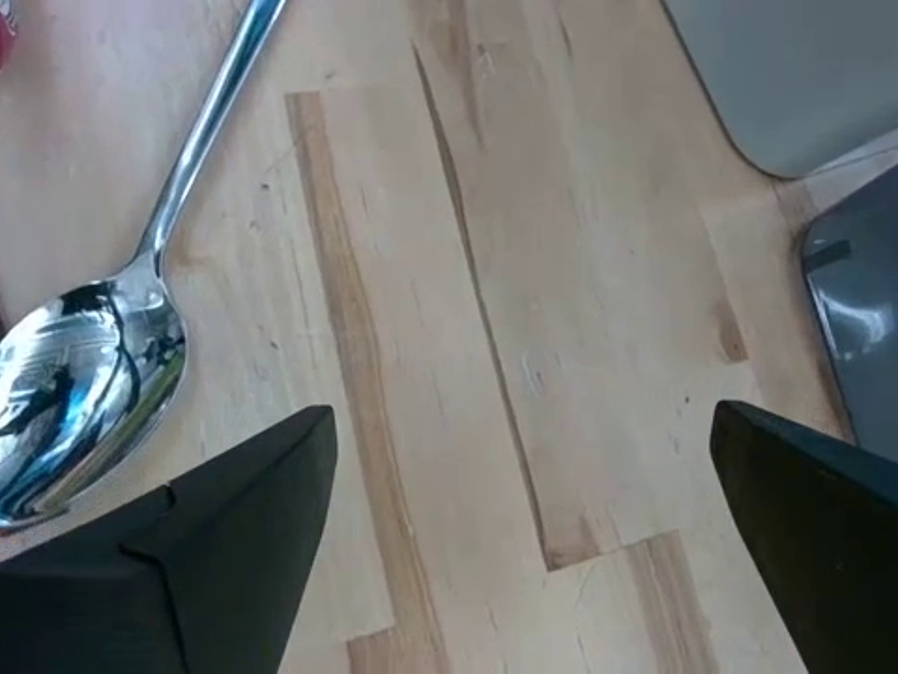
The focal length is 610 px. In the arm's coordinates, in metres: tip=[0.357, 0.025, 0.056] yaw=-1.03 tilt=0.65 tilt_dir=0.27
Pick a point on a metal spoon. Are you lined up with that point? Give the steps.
Metal spoon: pixel (64, 405)
Going straight down, the gripper lands at: (472, 459)
Error right in the image ≈ -0.094 m
Error up in the image ≈ 0.008 m
Image right, in the arm's axes = (cos(yaw), sin(yaw)) = (cos(-1.03), sin(-1.03)) = (0.515, -0.857)
Image up, in the arm's axes = (-sin(yaw), cos(yaw)) = (0.857, 0.515)
Move = error right · image right + error up · image up = -0.094 · (0.515, -0.857) + 0.008 · (0.857, 0.515) = (-0.042, 0.085) m
Goal = tip + move = (0.357, 0.025) + (-0.042, 0.085) = (0.315, 0.110) m
Distance to move = √((-0.042)² + 0.085²) = 0.095 m
Lined up (within 0.02 m)? 0.095 ≥ 0.02, so no
